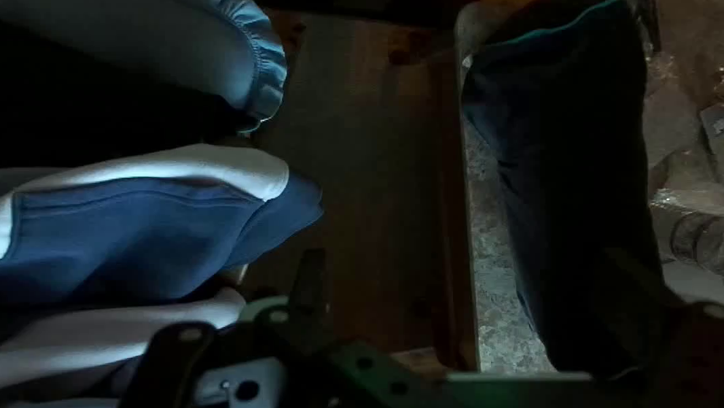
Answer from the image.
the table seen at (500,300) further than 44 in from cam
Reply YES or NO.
NO.
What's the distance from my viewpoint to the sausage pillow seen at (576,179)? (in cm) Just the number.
50.4
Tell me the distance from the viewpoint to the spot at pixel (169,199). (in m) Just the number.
0.417
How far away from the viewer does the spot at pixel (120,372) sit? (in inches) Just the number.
16.5
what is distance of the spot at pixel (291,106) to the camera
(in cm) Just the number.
115.2
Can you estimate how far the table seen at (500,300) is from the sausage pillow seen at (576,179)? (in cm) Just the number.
23.5
